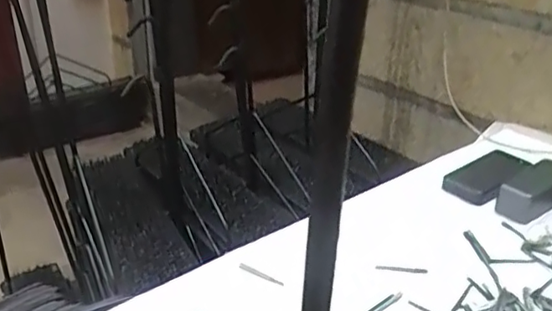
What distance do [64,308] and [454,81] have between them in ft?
3.19

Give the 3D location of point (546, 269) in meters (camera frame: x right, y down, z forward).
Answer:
(0.358, 0.151, 0.771)

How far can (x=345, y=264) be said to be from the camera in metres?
0.74

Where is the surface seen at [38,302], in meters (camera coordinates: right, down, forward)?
(-0.274, 0.169, 0.666)

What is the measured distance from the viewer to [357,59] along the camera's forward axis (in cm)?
143.4

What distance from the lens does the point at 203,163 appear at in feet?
4.38

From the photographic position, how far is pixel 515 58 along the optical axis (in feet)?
3.88

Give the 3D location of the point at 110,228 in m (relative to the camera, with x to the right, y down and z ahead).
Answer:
(-0.321, 0.142, 1.129)

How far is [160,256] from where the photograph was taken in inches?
39.79

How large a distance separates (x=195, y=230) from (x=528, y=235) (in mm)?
652

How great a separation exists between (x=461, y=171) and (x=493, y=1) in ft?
1.42

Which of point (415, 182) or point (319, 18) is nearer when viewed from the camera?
point (415, 182)

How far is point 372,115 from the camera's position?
1466 millimetres

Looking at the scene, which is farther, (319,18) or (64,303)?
(319,18)

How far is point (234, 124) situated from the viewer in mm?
1408

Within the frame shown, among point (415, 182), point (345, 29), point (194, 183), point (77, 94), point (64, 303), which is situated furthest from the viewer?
point (77, 94)

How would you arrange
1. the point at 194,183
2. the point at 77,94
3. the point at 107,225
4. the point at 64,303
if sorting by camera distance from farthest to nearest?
the point at 77,94
the point at 194,183
the point at 107,225
the point at 64,303

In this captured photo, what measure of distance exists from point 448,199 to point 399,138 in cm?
56.9

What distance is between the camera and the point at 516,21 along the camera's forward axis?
3.860ft

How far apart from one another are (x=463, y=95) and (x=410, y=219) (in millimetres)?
496

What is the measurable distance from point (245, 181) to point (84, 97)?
1.50m

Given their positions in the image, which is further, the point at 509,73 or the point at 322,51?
the point at 322,51

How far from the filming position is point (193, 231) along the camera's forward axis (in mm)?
1205
